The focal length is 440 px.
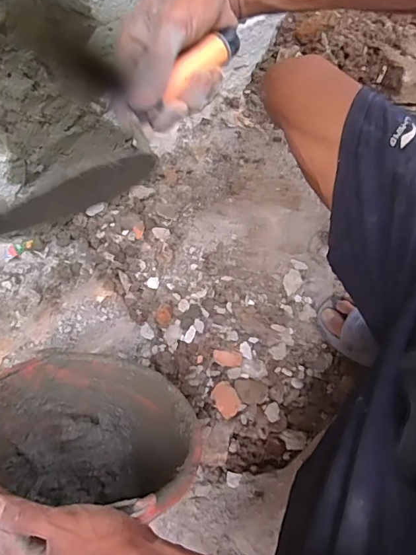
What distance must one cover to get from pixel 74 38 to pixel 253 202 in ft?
1.310

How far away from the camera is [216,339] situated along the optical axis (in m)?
0.715

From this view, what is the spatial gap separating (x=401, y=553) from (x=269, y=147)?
644 millimetres

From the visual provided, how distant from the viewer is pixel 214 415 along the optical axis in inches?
26.96

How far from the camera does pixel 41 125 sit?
1.914 feet

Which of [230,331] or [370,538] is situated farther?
[230,331]

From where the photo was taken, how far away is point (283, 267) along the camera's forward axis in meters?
0.773

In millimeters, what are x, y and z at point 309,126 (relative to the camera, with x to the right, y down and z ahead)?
(126, -190, 534)

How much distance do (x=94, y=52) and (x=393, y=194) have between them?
44.4 cm

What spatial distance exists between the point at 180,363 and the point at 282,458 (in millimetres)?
198

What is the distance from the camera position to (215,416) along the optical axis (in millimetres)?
685

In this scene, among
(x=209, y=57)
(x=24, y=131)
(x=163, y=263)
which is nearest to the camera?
(x=209, y=57)

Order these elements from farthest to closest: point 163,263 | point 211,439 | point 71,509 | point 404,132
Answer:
1. point 163,263
2. point 211,439
3. point 404,132
4. point 71,509

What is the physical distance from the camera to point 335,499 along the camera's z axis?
0.392 m

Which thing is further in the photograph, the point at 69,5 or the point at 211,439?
the point at 211,439

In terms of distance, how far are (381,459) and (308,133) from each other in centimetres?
36.2

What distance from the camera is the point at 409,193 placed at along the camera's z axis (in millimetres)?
476

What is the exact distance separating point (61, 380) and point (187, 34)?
1.489 feet

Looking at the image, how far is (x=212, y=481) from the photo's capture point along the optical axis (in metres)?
0.648

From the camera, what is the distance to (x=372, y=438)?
410mm

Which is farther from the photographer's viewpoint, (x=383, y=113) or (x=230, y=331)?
(x=230, y=331)

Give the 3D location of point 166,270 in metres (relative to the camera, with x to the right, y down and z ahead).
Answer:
(-0.070, -0.015, 0.740)

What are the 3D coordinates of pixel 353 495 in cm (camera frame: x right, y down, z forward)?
(11.8, 17.4, 38.4)
